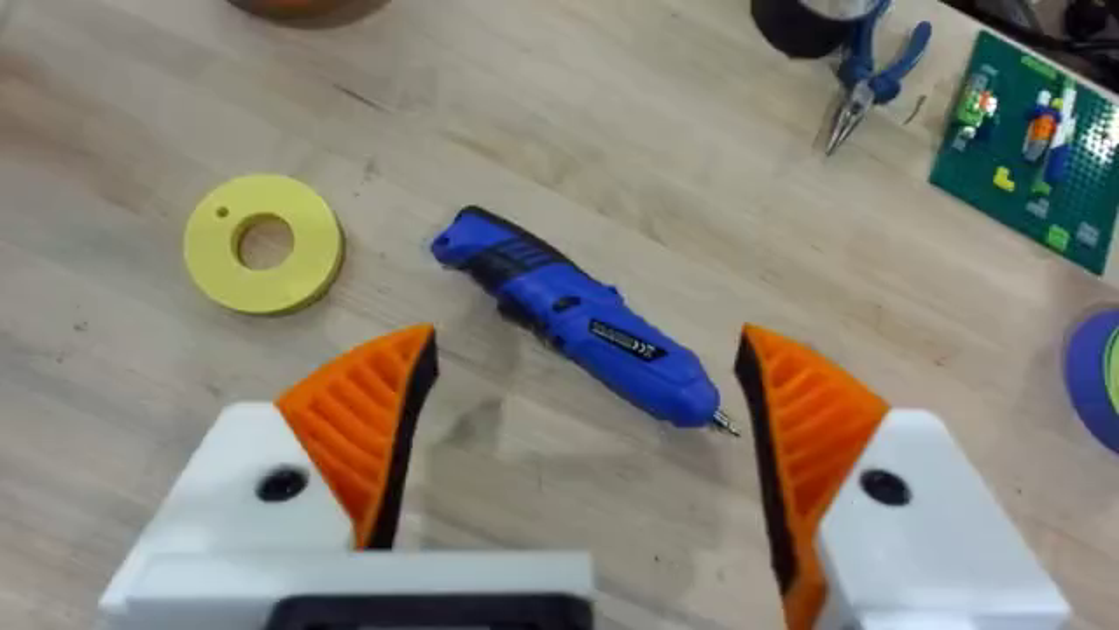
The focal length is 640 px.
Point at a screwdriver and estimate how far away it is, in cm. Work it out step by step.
Position in the image: (577, 324)
Edges: (567, 358), (615, 289)
Span in pixels = √((615 − 567)² + (358 − 289)²) = 84 px
Physical span ≈ 5.3 cm
Depth = focal length × physical span ÷ span in pixels = 640 × 5.3 ÷ 84 = 40.4 cm
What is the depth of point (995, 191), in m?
0.507
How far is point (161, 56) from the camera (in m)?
0.418
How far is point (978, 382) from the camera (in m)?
0.474
